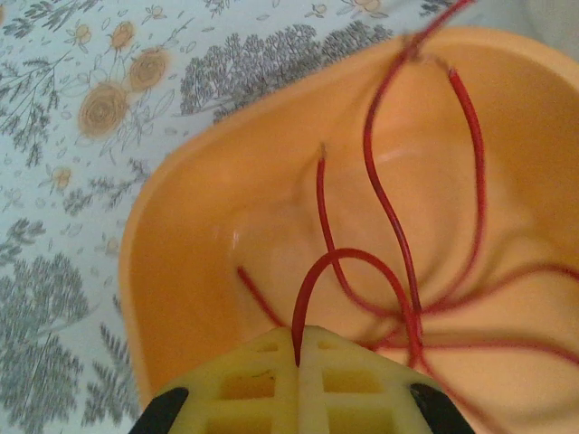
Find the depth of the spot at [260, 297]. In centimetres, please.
17.2 centimetres
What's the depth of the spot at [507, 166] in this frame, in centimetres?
14.3 centimetres
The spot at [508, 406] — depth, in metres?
0.139 metres
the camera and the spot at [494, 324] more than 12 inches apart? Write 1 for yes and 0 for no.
0
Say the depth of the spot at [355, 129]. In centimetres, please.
14.3 centimetres
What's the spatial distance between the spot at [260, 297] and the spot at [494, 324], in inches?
4.1 inches
